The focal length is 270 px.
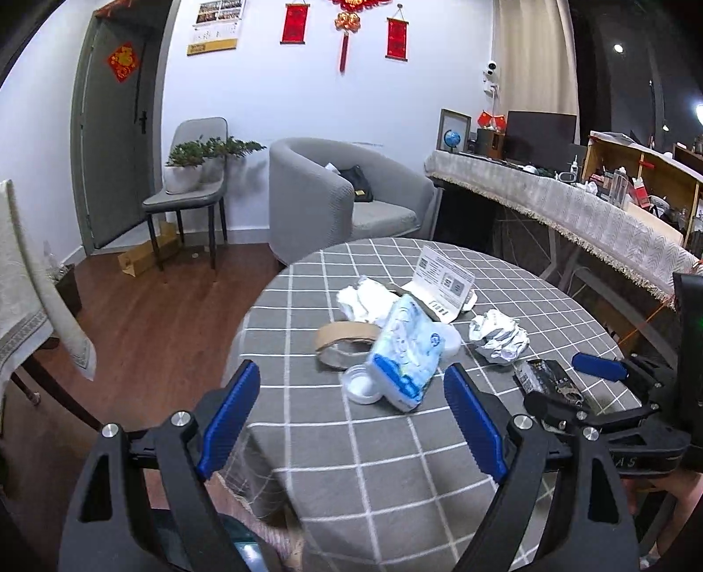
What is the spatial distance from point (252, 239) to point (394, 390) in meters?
1.68

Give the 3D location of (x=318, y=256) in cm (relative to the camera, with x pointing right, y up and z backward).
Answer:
(-4.6, 4.0, -37.0)

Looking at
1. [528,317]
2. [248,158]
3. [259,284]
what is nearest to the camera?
[528,317]

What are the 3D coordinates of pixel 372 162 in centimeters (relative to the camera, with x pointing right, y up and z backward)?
(11.6, 68.4, -138.7)

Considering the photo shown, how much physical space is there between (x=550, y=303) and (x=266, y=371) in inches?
15.55

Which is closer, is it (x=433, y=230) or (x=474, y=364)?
(x=474, y=364)

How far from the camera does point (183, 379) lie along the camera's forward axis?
2.374ft

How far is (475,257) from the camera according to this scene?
1.459 feet

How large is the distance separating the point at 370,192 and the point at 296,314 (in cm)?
125.0

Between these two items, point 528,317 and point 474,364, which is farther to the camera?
point 528,317

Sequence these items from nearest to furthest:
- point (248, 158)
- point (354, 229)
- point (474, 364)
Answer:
point (474, 364), point (354, 229), point (248, 158)

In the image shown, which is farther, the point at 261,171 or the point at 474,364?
the point at 261,171

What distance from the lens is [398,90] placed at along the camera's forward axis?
1.35 m

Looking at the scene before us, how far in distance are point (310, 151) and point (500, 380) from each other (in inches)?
55.05

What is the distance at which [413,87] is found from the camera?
52.86 inches

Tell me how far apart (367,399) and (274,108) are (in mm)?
1623

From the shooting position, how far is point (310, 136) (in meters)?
1.42

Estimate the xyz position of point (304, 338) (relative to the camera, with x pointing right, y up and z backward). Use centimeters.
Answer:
(-4.0, -4.5, -22.9)

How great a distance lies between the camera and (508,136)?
138.4cm

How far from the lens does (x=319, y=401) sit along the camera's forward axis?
17.5cm

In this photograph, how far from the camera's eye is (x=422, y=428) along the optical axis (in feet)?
0.53

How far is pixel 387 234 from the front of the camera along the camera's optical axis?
115.9cm

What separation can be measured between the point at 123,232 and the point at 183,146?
1.46 metres
